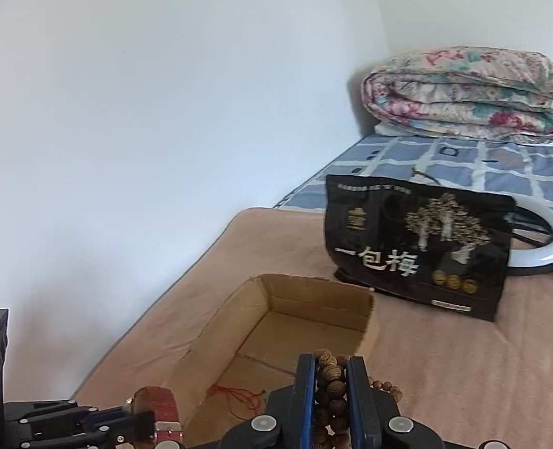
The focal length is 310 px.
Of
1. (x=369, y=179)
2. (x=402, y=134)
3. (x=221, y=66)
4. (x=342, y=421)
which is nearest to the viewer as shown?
(x=342, y=421)

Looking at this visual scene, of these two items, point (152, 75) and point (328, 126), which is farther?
point (328, 126)

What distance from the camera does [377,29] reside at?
1181 mm

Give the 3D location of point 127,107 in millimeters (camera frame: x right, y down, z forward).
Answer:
(-256, -206, 465)

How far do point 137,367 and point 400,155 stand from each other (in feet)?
2.74

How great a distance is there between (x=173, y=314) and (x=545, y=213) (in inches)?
26.32

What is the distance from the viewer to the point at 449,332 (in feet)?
0.97

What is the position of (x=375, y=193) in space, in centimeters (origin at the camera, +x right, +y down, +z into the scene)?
(11.5, -3.8, 35.5)

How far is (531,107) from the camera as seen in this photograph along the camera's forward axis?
69.4cm

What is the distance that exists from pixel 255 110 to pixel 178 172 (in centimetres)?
24.9

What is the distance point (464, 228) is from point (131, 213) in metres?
0.49

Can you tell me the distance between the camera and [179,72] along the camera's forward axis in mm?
531

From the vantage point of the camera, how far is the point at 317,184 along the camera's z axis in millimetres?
815

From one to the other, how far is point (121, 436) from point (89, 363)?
1.171 ft

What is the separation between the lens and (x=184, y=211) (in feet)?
1.91

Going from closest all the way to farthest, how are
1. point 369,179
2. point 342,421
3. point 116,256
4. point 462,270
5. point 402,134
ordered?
point 342,421, point 462,270, point 369,179, point 116,256, point 402,134

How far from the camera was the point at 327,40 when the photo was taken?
0.89 metres

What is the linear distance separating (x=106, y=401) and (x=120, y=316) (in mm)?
159

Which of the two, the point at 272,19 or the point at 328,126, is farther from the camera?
the point at 328,126

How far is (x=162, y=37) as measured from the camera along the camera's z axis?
1.591ft

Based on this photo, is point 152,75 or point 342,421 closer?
point 342,421

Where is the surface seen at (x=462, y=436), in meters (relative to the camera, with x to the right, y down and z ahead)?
(0.159, 0.182, 0.190)

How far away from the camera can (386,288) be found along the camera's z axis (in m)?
0.37
